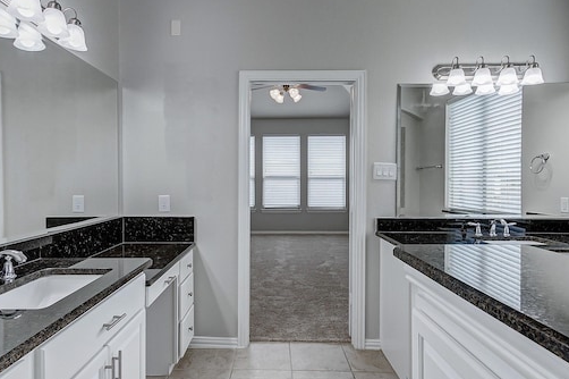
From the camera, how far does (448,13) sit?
109 inches

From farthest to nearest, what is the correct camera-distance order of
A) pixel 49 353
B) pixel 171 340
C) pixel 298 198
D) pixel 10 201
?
pixel 298 198 > pixel 171 340 > pixel 10 201 > pixel 49 353

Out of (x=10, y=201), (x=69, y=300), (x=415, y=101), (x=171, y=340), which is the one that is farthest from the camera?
(x=415, y=101)

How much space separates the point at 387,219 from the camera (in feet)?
9.26

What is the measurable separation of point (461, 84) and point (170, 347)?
2681mm

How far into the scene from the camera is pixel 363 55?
2788mm

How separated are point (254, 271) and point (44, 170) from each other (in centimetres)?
365

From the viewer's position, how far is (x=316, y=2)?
276 cm

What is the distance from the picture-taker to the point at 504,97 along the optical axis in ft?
9.31

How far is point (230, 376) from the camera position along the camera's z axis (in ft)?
8.20

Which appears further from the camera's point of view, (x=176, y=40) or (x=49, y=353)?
(x=176, y=40)

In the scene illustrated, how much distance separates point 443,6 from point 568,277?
2.46 metres

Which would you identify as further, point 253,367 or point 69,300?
point 253,367

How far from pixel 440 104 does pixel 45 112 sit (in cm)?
258

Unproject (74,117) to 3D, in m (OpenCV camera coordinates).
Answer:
(-1.25, -0.43, 2.19)

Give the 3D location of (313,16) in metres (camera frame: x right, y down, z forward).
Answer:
(0.21, -1.28, 2.77)

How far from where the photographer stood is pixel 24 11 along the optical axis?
1.50m

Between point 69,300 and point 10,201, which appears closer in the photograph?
point 69,300

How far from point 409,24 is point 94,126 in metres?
2.34

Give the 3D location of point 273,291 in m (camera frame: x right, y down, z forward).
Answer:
(-0.13, 1.14, 4.33)

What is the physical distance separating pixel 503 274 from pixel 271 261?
5.00 metres

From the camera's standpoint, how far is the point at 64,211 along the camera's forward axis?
2.08m

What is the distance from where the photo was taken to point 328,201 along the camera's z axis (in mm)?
8280
